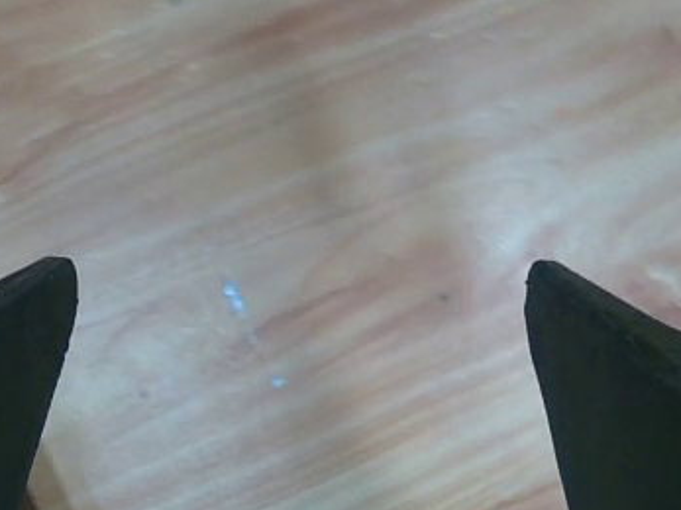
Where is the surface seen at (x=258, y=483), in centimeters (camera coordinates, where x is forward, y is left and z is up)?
(27.8, 2.9, -8.0)

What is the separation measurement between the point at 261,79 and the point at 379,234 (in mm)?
66

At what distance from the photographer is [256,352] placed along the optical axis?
26.9 centimetres

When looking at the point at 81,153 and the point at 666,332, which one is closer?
the point at 666,332

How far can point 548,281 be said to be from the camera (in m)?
0.138

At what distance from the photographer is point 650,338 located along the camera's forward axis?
104 mm

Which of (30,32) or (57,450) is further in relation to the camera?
(57,450)

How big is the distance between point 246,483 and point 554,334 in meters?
0.174

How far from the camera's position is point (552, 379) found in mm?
137

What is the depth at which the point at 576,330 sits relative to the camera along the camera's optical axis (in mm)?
124

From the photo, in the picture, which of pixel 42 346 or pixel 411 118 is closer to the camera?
pixel 42 346

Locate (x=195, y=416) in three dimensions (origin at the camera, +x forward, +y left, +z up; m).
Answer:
(0.274, 0.051, -0.056)

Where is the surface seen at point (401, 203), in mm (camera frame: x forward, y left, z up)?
(258, -20, 18)

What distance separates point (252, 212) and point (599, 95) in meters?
0.123

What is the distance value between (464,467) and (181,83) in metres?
0.165

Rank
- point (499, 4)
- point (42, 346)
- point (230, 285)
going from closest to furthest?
point (42, 346) → point (499, 4) → point (230, 285)

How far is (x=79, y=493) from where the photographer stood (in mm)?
281

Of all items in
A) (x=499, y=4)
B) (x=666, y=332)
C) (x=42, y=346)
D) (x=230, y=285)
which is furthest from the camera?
(x=230, y=285)

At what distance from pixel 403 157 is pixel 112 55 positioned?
0.104m

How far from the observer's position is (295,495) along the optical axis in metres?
0.279

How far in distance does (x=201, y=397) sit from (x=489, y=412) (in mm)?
101

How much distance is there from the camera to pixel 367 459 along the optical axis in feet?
0.904

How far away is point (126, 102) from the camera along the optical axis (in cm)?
25.4
